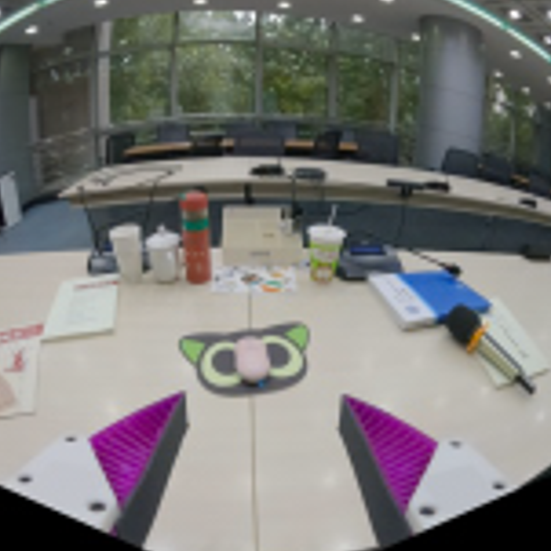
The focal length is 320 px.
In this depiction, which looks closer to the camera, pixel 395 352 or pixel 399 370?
pixel 399 370

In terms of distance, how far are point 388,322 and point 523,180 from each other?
5.290 m

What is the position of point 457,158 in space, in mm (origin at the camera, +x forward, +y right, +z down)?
(3104, 2142, -1365)

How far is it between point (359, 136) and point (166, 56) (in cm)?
344.0

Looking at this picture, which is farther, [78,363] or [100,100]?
[100,100]

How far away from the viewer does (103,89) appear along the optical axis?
13.190ft

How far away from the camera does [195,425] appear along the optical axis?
0.431 m

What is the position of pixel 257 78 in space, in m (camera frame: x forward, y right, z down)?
(4.474, -0.266, -3.203)

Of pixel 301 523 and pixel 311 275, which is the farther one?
pixel 311 275

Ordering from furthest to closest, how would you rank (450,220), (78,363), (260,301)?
(450,220) → (260,301) → (78,363)

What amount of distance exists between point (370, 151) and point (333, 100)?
2397 mm

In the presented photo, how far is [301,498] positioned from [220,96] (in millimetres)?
5372

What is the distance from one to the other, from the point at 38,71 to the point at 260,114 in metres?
4.150

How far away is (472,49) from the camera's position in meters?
2.775

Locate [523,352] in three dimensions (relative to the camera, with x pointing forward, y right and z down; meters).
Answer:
(0.551, 0.578, 0.173)

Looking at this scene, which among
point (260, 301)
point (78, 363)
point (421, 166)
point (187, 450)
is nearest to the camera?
point (187, 450)

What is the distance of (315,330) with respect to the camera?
64.6 centimetres

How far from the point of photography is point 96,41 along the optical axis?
11.194ft

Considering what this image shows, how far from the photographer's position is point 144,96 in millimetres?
4276

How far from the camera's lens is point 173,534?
0.271m

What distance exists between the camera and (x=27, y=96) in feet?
10.846

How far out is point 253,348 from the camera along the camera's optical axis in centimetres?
54.4

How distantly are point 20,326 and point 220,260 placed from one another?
584 millimetres
